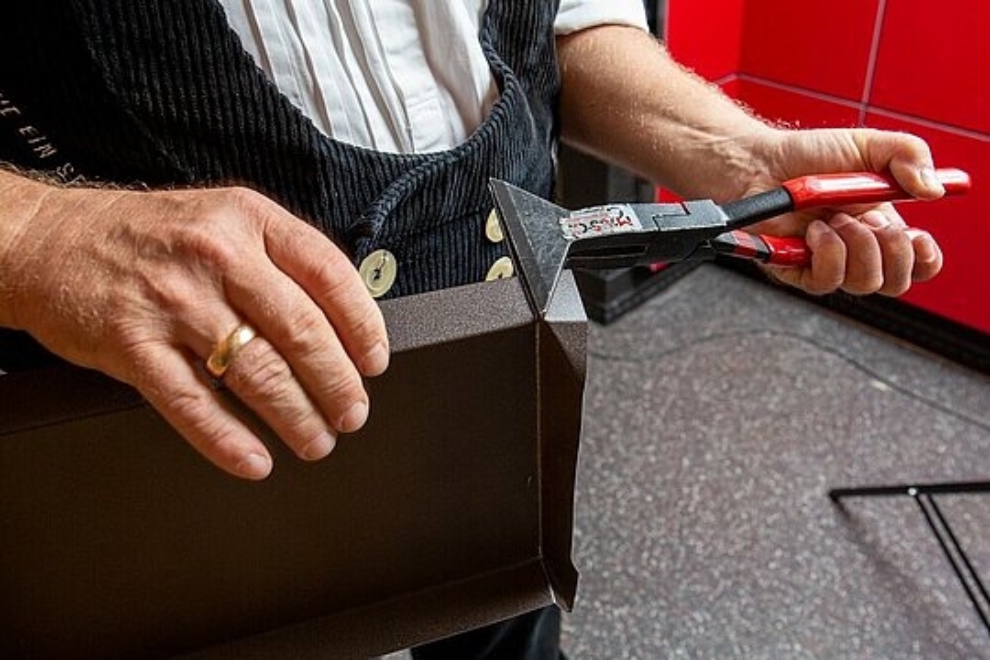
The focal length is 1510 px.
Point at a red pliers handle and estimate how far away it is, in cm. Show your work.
Pixel: (811, 200)
Opposite edges: (712, 241), (963, 171)
Apparent size = √((963 − 712)² + (241 − 171)²) = 261 px
Physical size ≈ 14.6 cm
Distance = focal length × physical size ÷ apparent size = 1510 × 14.6 ÷ 261 = 84.5 cm
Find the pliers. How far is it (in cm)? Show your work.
Pixel: (723, 224)
Opposite edges: (569, 246), (968, 180)
Apparent size = √((968 − 569)² + (246 − 180)²) = 404 px
Physical size ≈ 21.6 cm
Distance = focal length × physical size ÷ apparent size = 1510 × 21.6 ÷ 404 = 80.7 cm
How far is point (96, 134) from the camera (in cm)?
78.4
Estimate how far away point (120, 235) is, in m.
0.662
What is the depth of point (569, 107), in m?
0.984
